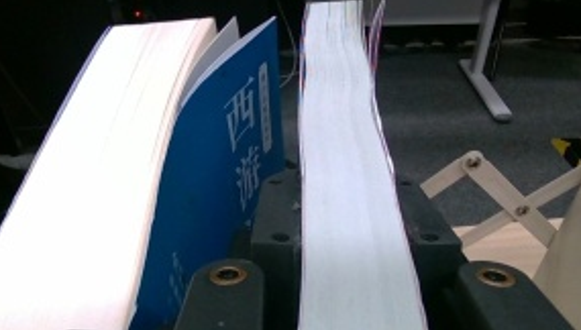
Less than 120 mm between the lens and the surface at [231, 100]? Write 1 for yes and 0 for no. 0
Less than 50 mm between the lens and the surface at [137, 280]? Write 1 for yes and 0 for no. 0
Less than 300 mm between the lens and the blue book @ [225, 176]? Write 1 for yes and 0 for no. 1
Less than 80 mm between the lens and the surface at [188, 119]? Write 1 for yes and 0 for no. 0
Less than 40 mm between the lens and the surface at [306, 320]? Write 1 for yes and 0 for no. 0
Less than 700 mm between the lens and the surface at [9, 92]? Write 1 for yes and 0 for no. 0
